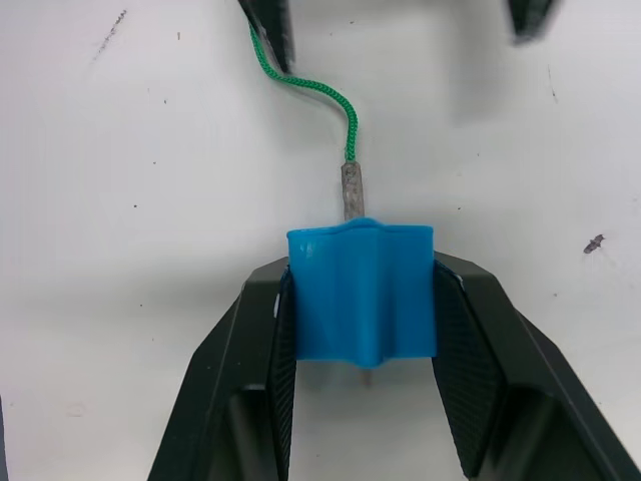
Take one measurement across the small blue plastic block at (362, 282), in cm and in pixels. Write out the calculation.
Real span ≈ 3.0 cm
Endpoints: (359, 219), (367, 367)
Span in pixels = √((367 − 359)² + (367 − 219)²) = 148 px
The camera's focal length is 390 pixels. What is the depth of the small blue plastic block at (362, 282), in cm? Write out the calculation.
Depth = focal length × real span / span in pixels = 390 × 3.0 / 148 = 7.9 cm
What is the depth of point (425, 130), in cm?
10.6
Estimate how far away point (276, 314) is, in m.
0.07
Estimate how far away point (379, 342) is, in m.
0.08
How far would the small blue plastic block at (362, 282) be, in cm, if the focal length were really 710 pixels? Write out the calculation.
Depth = focal length × real span / span in pixels = 710 × 3.0 / 148 = 14.4 cm
